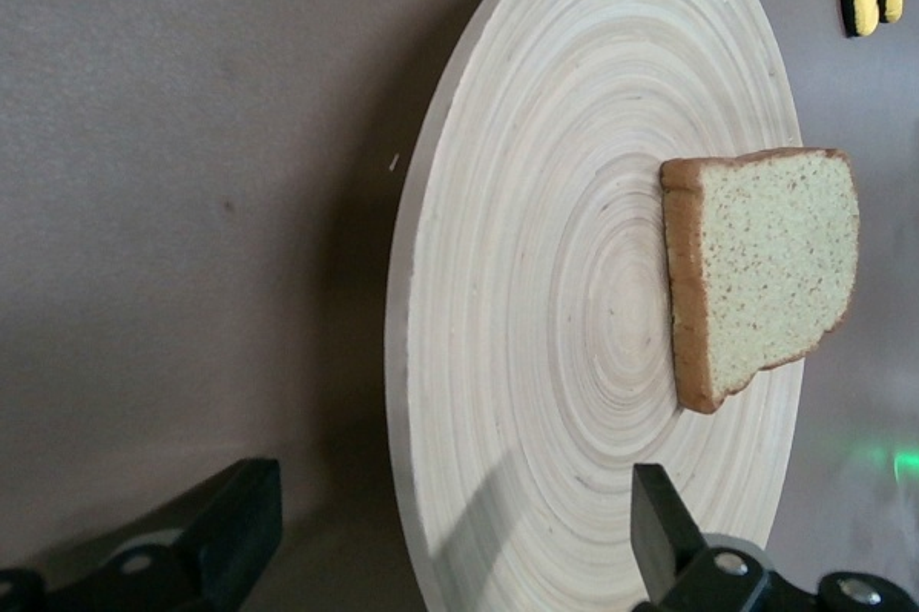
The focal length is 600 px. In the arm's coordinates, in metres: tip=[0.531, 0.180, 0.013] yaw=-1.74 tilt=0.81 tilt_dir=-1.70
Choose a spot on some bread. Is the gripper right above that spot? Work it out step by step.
Bread: pixel (761, 224)
Spot straight below the gripper: (458, 475)
Error right in the picture ≈ 0.180 m
Error up in the picture ≈ 0.065 m
Picture right, in the arm's axes = (cos(yaw), sin(yaw)) = (cos(-1.74), sin(-1.74)) = (-0.168, -0.986)
Picture up, in the arm's axes = (-sin(yaw), cos(yaw)) = (0.986, -0.168)
Move = error right × picture right + error up × picture up = 0.180 × (-0.168, -0.986) + 0.065 × (0.986, -0.168) = (0.034, -0.188) m
Target = tip + move = (0.531, 0.180) + (0.034, -0.188) = (0.565, -0.008) m
Length of the move = √(0.034² + (-0.188)²) = 0.191 m
Lined up (within 0.02 m)? 0.191 ≥ 0.02, so no
